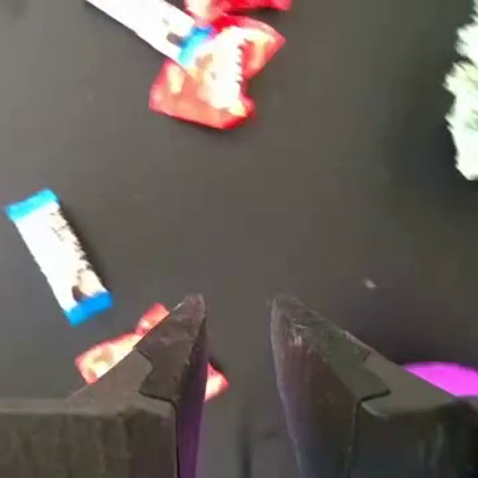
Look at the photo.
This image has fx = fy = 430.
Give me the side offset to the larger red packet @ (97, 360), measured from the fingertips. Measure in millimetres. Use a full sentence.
Taken left-right from the claw, the larger red packet @ (97, 360) is located 87 millimetres to the left.
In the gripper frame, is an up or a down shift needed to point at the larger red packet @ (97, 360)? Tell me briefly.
Move the gripper down.
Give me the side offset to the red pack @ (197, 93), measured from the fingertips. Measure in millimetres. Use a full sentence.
Taken left-right from the claw, the red pack @ (197, 93) is located 16 millimetres to the left.
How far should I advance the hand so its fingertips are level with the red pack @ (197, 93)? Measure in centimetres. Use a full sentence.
In the pointing direction, the distance still to close between the jaws and the red pack @ (197, 93) is 21.9 centimetres.
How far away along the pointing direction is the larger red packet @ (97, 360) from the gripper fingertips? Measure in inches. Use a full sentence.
The remaining forward travel before the fingers are even with the larger red packet @ (97, 360) is 6.4 inches.
